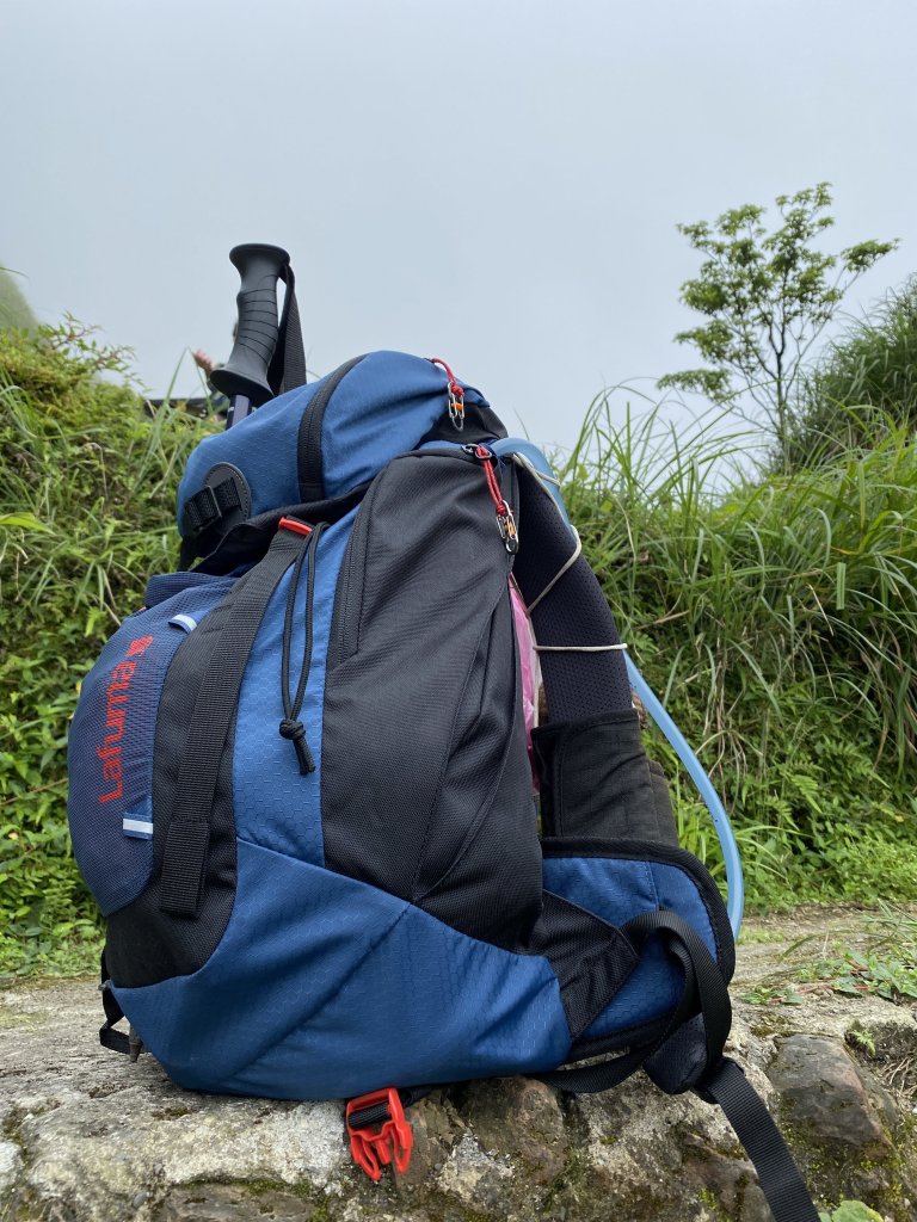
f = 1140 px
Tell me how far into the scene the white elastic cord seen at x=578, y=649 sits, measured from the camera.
Around 84.2 cm
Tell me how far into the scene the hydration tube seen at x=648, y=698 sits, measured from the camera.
Around 85.9 cm
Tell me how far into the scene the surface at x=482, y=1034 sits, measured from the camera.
Around 58.2 cm
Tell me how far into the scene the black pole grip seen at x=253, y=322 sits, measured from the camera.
Around 89.4 cm
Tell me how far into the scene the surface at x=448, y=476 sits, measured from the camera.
Around 73.9 cm
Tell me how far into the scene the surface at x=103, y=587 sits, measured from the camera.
Around 117.8 cm
